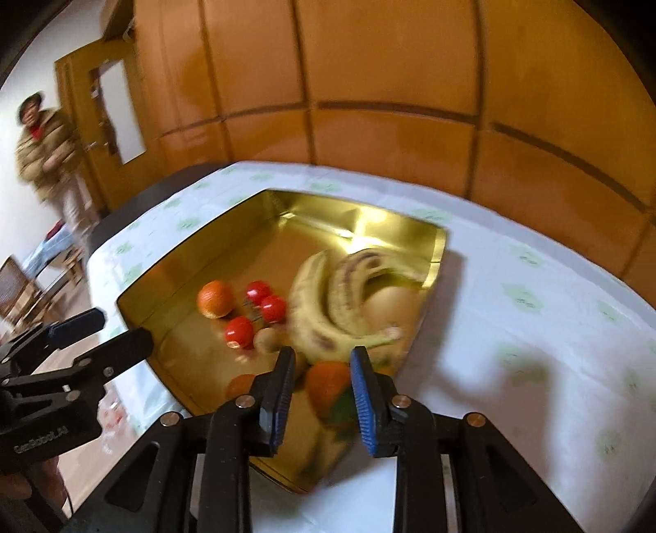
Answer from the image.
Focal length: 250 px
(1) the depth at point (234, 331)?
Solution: 21.9 cm
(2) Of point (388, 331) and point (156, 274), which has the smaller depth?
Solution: point (388, 331)
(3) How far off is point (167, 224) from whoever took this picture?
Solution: 46.5 cm
